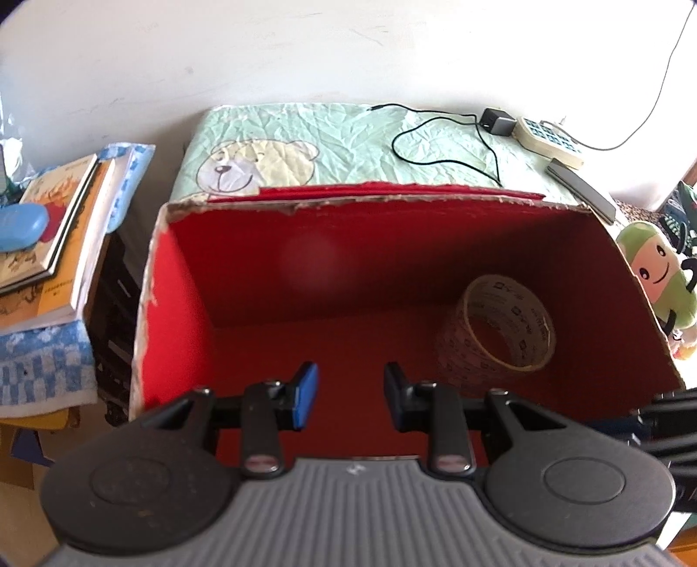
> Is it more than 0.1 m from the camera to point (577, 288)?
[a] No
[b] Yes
b
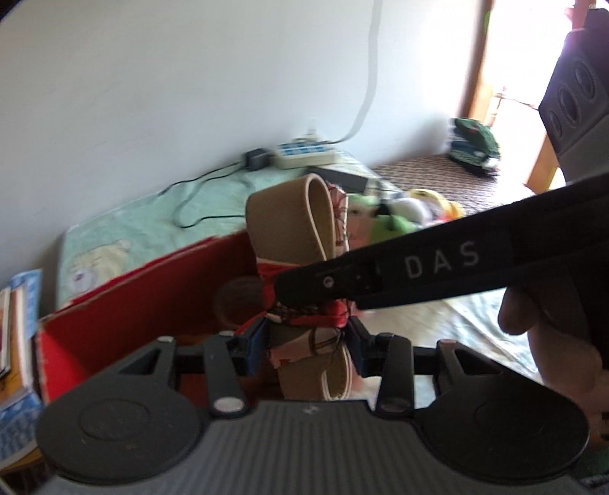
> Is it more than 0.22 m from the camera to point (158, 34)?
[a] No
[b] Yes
b
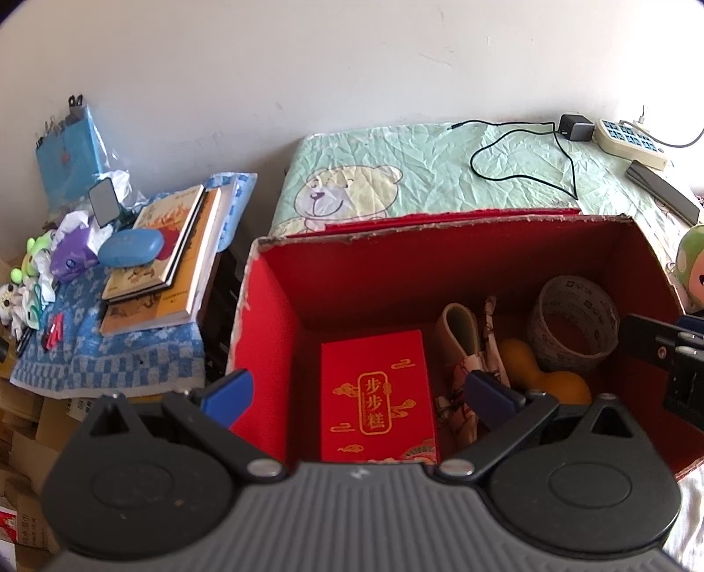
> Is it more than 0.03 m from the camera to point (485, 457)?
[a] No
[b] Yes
b
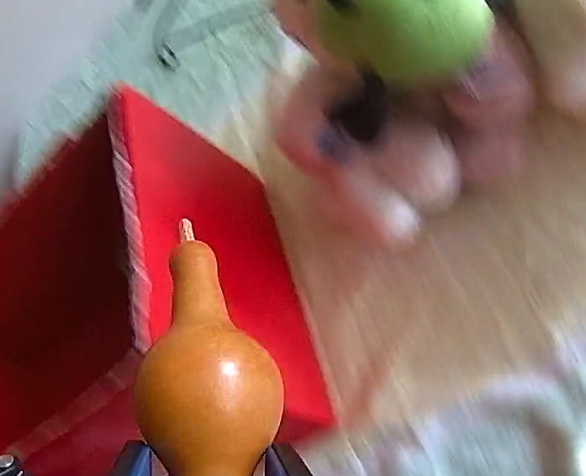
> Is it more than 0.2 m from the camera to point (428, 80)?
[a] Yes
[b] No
a
